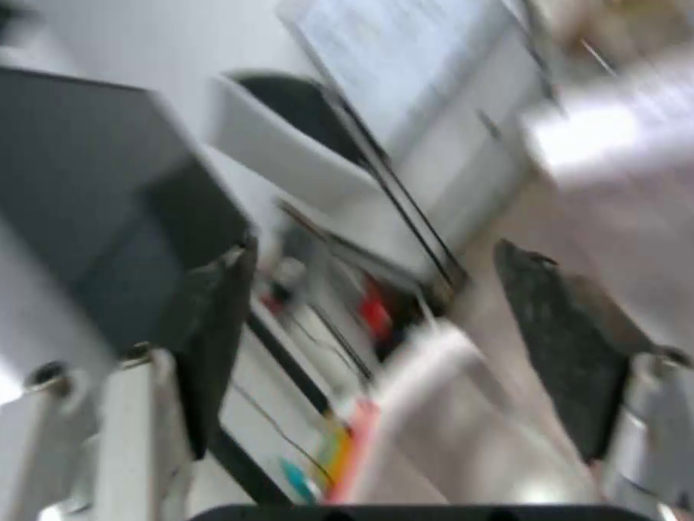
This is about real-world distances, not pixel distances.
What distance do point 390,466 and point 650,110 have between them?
0.301m

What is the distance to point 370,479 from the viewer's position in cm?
32.6

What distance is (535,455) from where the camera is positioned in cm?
32.5

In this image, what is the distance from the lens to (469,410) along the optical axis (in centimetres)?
36.7

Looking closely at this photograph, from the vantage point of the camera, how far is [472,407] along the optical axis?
1.202ft

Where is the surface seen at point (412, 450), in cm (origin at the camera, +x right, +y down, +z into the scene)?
(6.2, 13.6, 35.2)

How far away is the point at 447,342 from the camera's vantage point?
358 mm

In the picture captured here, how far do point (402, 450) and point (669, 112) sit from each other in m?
0.292

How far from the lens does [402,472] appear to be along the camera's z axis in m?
0.344

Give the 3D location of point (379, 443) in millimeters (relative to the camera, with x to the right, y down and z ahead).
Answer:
(30, 126, 340)

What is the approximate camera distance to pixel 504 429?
1.170ft

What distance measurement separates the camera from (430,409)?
0.361 meters

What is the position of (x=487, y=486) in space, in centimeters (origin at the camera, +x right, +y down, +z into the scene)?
(12.9, 15.6, 34.0)

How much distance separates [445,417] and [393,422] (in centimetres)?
5.6

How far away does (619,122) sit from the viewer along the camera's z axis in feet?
0.983

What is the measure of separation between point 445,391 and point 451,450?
0.044 m
